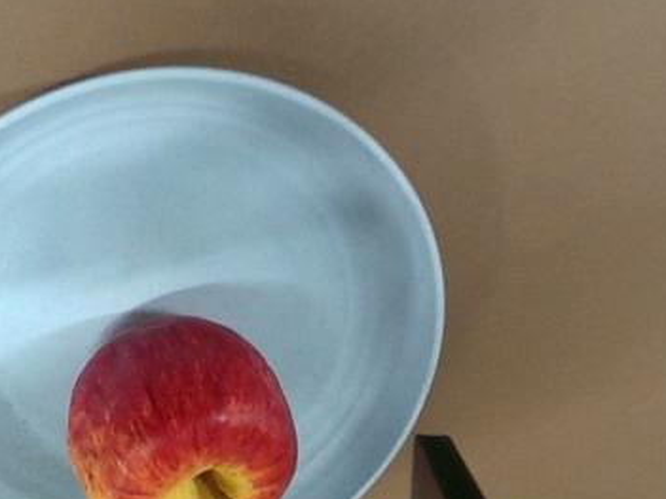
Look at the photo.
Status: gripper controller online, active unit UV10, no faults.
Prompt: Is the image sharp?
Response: No, it looks slightly soft and grainy.

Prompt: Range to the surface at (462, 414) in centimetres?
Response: Roughly 33.6cm from the viewpoint.

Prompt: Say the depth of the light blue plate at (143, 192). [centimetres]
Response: I'd estimate 23.8cm.

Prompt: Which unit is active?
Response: UV10

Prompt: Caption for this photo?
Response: Red apple on a light blue plate

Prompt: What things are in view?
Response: Apple, plate, brown surface, dark object at the bottom edge

